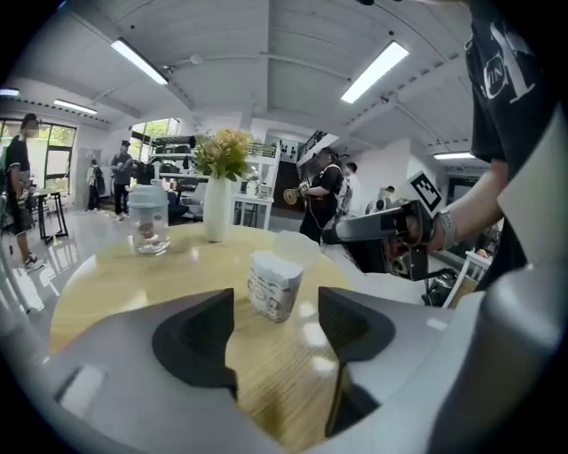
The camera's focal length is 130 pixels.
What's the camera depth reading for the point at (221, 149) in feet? ~0.8 feet
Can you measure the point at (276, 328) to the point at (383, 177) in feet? ~14.1 feet
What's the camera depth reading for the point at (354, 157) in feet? ~14.2 feet
